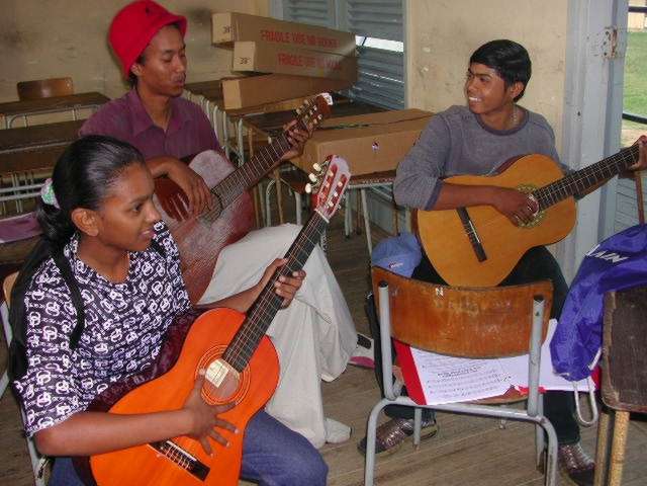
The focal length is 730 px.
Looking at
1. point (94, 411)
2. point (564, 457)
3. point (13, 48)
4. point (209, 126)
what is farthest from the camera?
point (13, 48)

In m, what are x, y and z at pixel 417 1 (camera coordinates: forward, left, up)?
(3.68, -0.47, 1.22)

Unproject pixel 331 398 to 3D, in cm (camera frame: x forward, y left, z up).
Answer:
(286, -3, -61)

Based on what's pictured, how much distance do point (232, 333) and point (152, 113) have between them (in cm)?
109

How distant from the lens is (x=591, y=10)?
2.60 m

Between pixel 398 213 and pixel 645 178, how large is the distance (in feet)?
5.31

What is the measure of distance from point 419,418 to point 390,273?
857mm

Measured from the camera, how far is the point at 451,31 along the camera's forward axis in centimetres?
339

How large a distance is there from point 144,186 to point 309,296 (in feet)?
2.90

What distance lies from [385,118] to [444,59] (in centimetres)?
40

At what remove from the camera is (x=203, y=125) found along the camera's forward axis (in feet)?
9.04

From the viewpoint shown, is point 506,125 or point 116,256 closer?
point 116,256

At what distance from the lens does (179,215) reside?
2.42 metres

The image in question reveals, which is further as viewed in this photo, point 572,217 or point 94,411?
point 572,217

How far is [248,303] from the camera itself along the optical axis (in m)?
2.01

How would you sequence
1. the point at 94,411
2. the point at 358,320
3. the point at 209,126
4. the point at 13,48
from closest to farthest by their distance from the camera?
the point at 94,411, the point at 209,126, the point at 358,320, the point at 13,48

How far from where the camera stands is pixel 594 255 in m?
2.02

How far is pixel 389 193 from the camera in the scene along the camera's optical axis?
446 cm

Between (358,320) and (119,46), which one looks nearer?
(119,46)

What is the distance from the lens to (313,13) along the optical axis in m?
5.34

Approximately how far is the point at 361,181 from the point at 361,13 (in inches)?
69.1

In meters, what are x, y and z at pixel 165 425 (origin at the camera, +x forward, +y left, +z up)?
(1.58, 0.34, -0.40)

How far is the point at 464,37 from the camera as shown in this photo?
329cm
